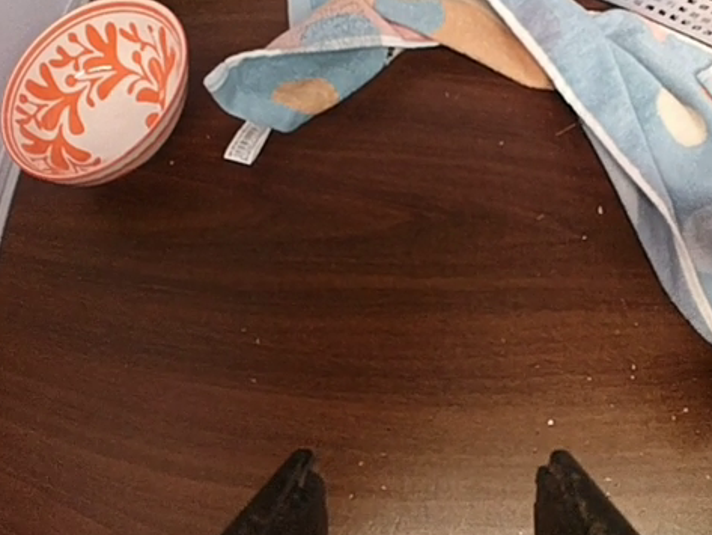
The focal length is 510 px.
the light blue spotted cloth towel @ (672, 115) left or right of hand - Right.
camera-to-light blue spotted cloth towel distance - 29.8 cm.
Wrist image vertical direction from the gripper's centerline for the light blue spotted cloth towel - Up.
